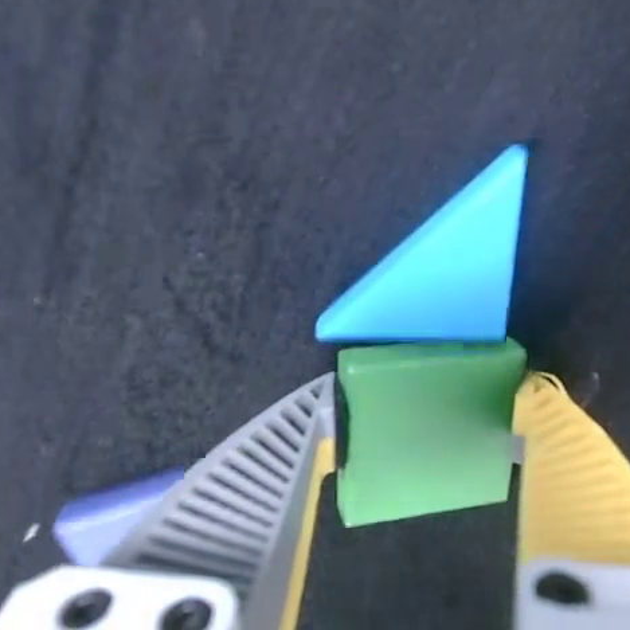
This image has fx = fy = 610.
How far does the green square lie from the point of view of this shot? [centimeters] Return JSON.
Answer: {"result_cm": 10.9}
Before I do anything, I need to know how wide the green square is. [centimeters] Return JSON.
Answer: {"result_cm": 3.0}
